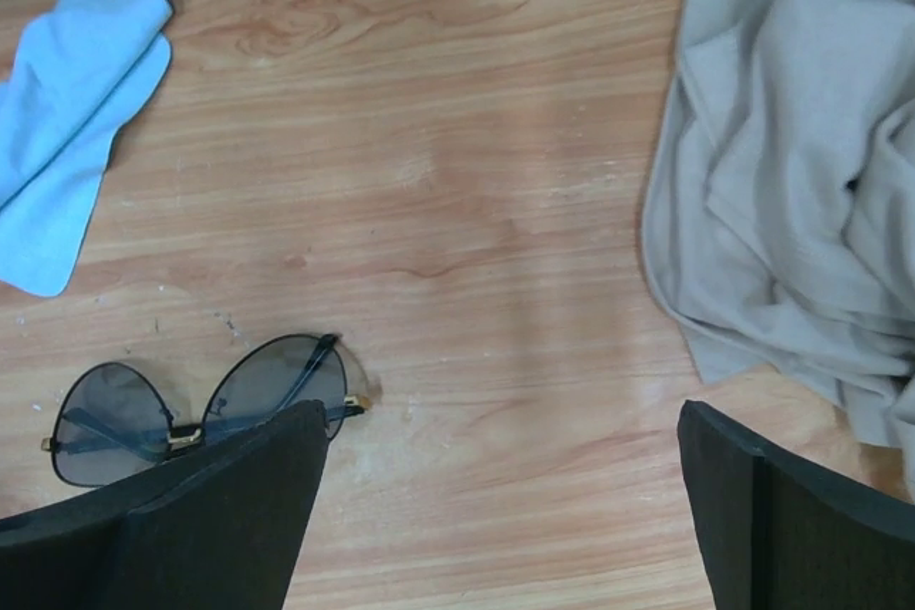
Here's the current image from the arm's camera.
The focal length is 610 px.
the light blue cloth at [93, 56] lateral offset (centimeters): left by 18.2
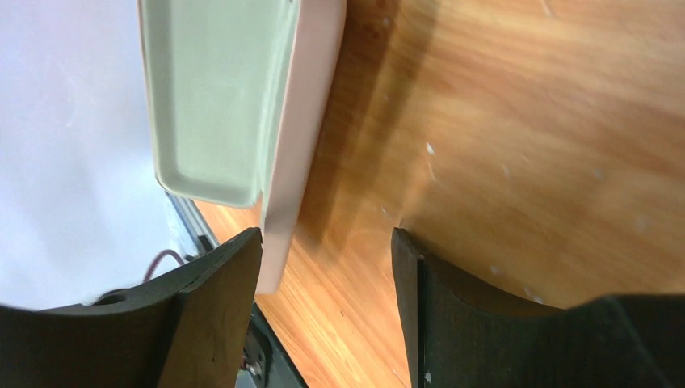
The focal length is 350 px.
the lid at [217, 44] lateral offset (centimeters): left by 5.4
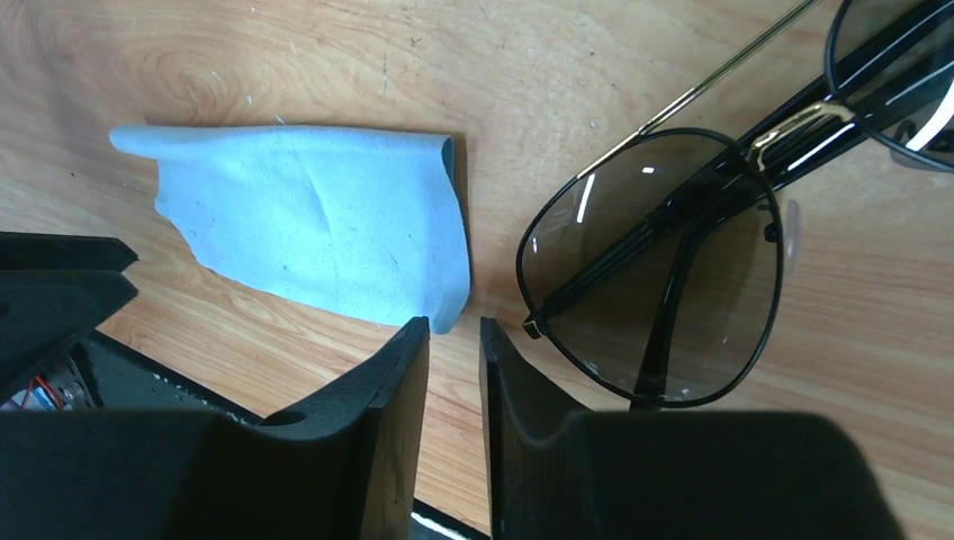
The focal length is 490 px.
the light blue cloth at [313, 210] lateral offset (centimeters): left by 4.8
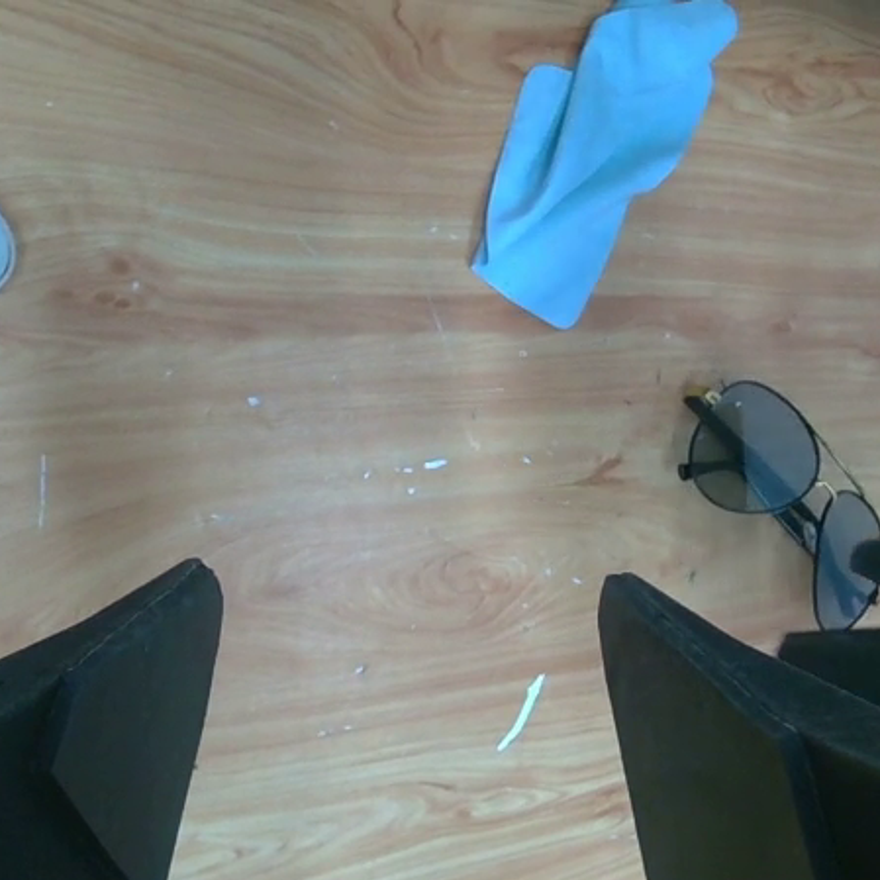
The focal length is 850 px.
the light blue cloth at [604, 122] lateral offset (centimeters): right by 7.0
